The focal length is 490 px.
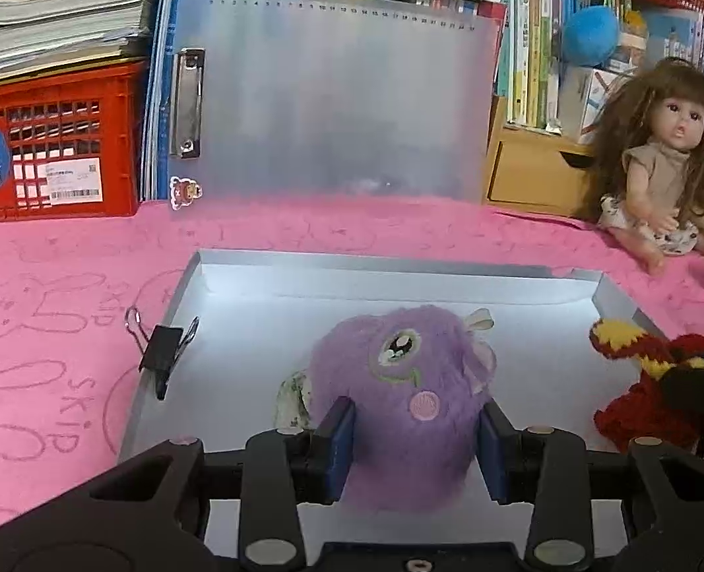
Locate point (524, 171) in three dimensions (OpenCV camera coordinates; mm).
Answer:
(194, -132, 529)

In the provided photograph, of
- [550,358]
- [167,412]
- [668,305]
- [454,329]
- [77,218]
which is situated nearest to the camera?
[454,329]

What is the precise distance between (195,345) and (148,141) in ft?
0.853

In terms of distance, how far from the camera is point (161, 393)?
22.0 cm

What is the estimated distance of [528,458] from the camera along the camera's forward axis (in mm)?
97

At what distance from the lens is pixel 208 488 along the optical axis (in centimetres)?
9.1

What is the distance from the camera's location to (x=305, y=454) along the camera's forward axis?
10.1 cm

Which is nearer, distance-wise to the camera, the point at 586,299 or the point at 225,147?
the point at 586,299

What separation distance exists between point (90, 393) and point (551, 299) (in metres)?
0.315

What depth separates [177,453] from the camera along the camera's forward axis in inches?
3.47

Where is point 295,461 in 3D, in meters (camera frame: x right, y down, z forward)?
(-0.012, 0.036, 0.098)

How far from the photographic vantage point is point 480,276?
1.102 ft

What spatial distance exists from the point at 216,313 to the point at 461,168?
0.316 m

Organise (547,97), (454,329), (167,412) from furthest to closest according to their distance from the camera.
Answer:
(547,97) > (167,412) > (454,329)

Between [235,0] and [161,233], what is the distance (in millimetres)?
220

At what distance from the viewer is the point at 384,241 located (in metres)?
0.428

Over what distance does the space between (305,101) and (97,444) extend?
35.6cm

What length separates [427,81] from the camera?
461 mm

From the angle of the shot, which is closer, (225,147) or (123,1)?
(123,1)

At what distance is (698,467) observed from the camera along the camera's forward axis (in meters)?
0.070

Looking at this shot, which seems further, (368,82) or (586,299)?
(368,82)

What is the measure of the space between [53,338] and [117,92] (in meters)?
0.233

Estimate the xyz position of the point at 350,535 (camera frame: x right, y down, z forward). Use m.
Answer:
(-0.003, 0.099, 0.178)
